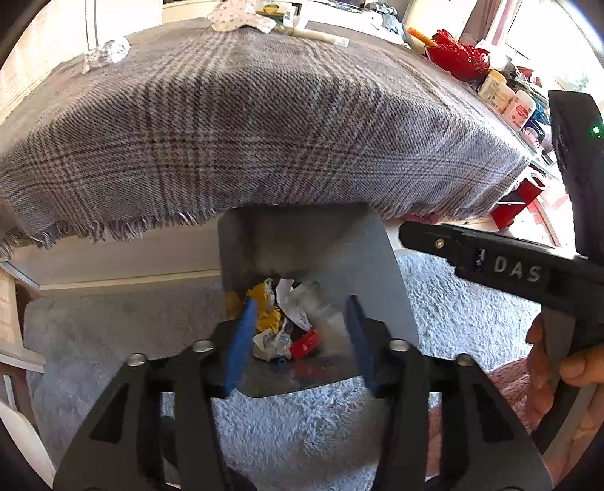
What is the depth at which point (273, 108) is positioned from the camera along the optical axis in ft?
0.44

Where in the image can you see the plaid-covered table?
(264, 132)

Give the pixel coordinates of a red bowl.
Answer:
(459, 56)

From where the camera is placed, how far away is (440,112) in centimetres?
15.8

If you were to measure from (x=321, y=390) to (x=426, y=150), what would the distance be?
41.3 cm

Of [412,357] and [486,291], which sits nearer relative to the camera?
[412,357]

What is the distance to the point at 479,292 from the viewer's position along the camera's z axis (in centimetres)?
54.8

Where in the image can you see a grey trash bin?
(302, 234)

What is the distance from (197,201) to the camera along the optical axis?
0.20m

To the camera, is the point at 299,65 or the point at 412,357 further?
the point at 299,65

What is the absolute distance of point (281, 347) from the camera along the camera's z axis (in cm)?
34.6

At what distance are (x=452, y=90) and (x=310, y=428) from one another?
2.012 ft

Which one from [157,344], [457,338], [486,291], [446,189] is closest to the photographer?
[446,189]

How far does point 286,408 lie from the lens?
1.116ft

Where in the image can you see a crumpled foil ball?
[108, 52]

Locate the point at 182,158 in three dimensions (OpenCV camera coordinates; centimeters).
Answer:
(-9.0, -6.4, 14.9)

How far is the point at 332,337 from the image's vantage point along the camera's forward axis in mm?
379

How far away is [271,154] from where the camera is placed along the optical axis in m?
0.17

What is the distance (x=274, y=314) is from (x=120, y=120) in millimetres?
347

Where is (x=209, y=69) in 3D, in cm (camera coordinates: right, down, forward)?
(-5.9, -11.0, 10.8)

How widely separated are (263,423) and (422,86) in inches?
21.51
